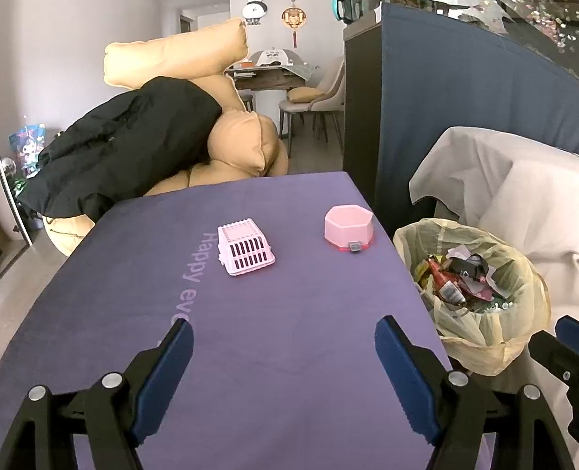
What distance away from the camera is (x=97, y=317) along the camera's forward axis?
280 millimetres

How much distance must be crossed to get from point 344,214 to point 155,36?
4.553m

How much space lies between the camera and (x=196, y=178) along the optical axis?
28.58 inches

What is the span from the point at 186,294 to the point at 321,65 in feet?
8.792

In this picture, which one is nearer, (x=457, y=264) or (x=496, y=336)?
(x=496, y=336)

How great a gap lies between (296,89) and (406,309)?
2.471 metres

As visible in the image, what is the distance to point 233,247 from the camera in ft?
1.049

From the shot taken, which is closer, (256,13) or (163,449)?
(163,449)

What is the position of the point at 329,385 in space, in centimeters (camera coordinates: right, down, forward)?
(3.3, 11.9, 20.4)

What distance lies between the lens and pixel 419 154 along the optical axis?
0.596m

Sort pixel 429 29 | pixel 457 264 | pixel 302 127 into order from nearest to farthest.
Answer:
pixel 457 264 < pixel 429 29 < pixel 302 127

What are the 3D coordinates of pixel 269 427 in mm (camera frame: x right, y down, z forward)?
(-14, 141, 174)

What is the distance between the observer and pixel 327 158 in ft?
7.732

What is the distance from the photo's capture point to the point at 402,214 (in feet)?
2.231

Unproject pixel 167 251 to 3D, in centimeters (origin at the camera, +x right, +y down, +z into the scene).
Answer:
(-17.8, 2.2, 39.0)

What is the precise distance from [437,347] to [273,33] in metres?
4.573

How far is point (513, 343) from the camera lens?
0.233 meters

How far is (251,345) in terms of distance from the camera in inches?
9.63

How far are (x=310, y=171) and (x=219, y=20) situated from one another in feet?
13.909

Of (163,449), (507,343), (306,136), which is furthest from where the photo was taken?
(306,136)

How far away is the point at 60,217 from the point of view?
545 mm

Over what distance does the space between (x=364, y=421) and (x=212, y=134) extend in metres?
0.801
